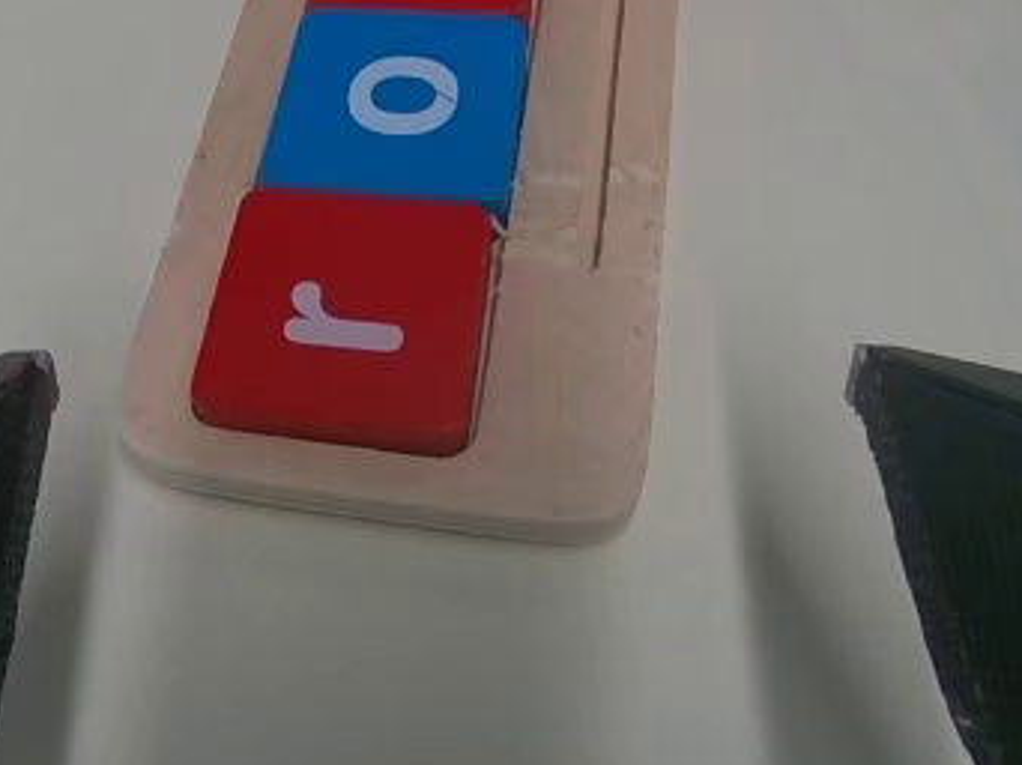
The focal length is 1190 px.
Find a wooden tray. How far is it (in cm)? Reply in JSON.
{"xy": [551, 470], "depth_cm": 11.8}
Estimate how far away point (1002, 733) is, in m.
0.08
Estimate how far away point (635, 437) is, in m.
0.12
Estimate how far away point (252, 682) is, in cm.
11.9
